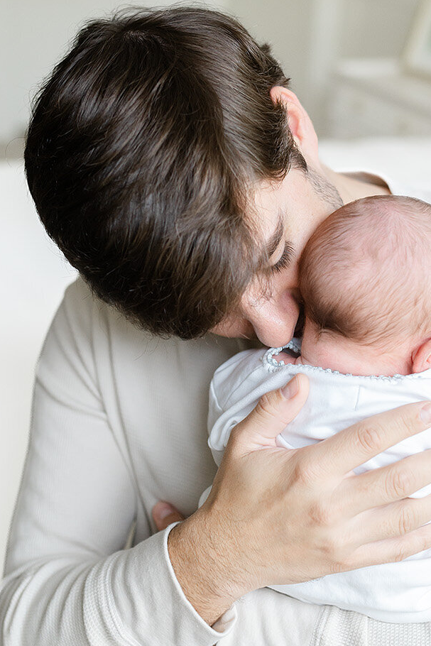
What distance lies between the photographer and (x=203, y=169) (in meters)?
0.75

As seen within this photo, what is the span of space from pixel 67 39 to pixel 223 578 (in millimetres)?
4853

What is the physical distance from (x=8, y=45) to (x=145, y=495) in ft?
14.8

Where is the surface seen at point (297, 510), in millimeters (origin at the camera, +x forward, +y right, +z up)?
(762, 65, -149)

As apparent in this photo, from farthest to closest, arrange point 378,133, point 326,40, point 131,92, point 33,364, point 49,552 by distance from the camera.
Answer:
point 326,40, point 378,133, point 33,364, point 49,552, point 131,92

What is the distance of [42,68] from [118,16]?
15.2 feet

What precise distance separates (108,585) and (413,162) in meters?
1.80

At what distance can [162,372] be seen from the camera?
1010 mm

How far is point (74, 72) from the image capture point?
77 cm

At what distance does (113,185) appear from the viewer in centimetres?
74

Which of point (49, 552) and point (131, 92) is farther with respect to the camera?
point (49, 552)

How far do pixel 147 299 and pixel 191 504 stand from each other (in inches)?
11.9

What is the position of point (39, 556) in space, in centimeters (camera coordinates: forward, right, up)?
(97, -18, -24)

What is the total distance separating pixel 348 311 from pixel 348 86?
9.29 feet

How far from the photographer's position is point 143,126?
741 mm

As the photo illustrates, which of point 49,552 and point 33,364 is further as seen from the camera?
point 33,364

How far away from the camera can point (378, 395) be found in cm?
81

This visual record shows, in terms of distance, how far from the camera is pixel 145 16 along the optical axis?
2.70ft

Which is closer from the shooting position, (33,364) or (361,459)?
(361,459)

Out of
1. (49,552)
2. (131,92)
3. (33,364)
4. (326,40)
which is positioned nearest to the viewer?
(131,92)

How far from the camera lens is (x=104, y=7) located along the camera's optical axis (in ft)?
17.1

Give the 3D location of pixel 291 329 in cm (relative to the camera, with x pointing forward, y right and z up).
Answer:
(89, 7, -1)

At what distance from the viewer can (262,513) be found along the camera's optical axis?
0.78m
